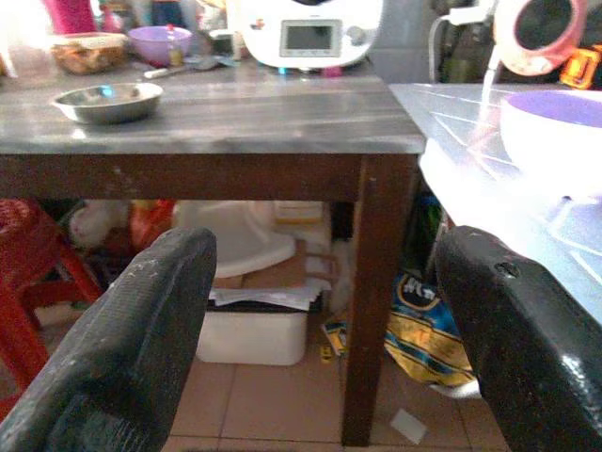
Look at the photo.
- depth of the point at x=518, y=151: 294mm
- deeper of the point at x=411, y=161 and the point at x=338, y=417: The point at x=338, y=417
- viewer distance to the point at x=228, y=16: 932mm
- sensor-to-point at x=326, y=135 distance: 440mm
